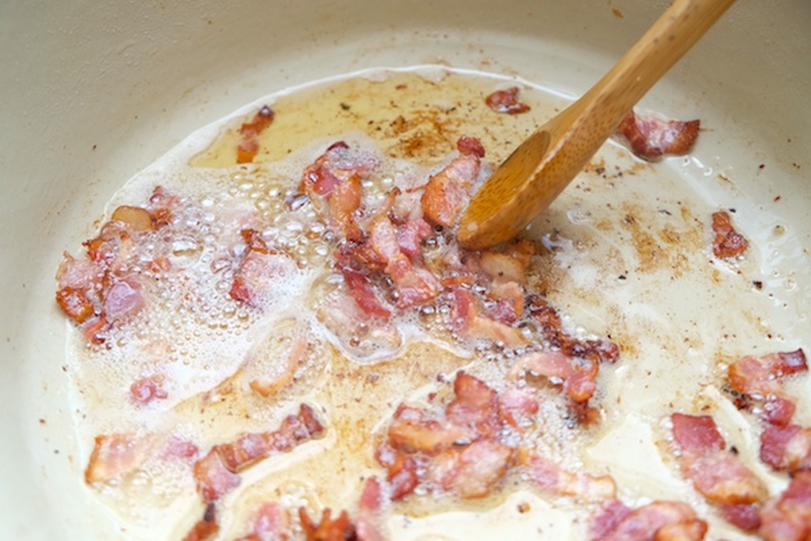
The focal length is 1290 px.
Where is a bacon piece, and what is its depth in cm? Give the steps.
Pixel: (252, 452)
Endpoints: (198, 483), (315, 418)
Apparent size = √((315 − 198)² + (483 − 418)²) = 134 px
Actual size ≈ 3.9 cm
Depth = focal length × actual size ÷ apparent size = 1290 × 3.9 ÷ 134 = 37.5 cm
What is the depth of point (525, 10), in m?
0.459
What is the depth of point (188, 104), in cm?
45.2
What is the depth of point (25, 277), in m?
0.405
